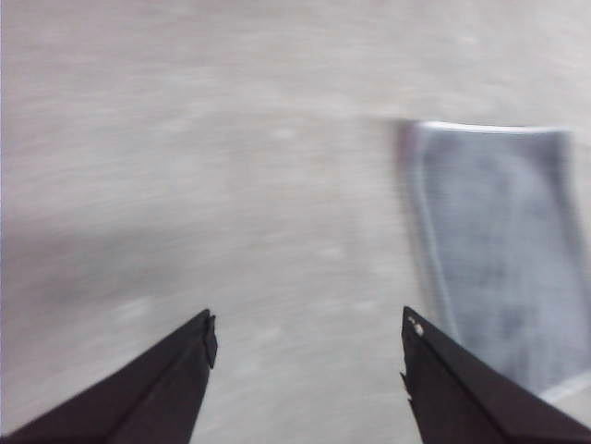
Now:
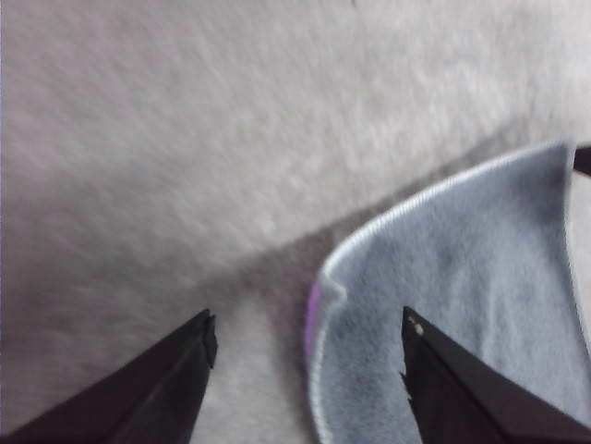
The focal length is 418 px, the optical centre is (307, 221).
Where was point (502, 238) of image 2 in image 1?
[513, 172]
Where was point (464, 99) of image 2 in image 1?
[493, 104]
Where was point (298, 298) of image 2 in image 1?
[400, 144]
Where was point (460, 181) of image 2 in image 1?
[486, 132]
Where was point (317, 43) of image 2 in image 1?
[416, 56]
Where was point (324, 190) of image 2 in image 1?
[415, 110]
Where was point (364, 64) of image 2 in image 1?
[437, 70]
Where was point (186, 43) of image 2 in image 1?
[366, 42]
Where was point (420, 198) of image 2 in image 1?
[463, 129]
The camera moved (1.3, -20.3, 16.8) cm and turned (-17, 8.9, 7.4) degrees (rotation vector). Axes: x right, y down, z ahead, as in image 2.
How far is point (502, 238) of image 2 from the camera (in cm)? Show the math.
Same point in image 1: (513, 172)
Lens distortion: small
Without the rotation = (513, 172) rotated by (17, -8.9, -7.4) degrees = (436, 22)
Shift in y = 22 - 238 = -216 px
Pixels from centre = 22 - 221 = -199 px
Depth = (focal length * move down - pixels from centre * move ahead) / shift = (418 * (-20.3) - (-199) * 16.8) / (-216) = (-8485.4 - (-3343.2)) / (-216) = -5142.2 / (-216) = 23.8 cm
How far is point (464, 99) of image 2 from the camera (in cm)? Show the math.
Same point in image 1: (493, 104)
Lens distortion: small
Without the rotation = (493, 104) rotated by (17, -8.9, -7.4) degrees = (414, -57)
Shift in y = -57 - 99 = -156 px
Pixels from centre = -57 - 221 = -278 px
Depth = (focal length * move down - pixels from centre * move ahead) / shift = (418 * (-20.3) - (-278) * 16.8) / (-156) = (-8485.4 - (-4670.4)) / (-156) = -3815 / (-156) = 24.5 cm
